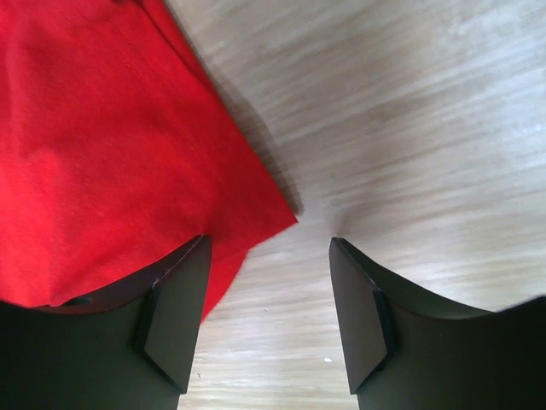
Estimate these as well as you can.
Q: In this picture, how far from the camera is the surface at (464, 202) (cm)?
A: Roughly 13.0 cm
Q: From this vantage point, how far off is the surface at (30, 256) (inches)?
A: Roughly 7.7 in
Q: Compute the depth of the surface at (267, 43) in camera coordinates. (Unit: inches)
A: Roughly 4.8 in
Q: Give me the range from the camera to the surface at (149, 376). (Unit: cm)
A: Roughly 7.9 cm
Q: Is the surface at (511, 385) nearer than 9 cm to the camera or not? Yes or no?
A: Yes
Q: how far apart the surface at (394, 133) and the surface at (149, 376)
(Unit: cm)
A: Roughly 11.1 cm
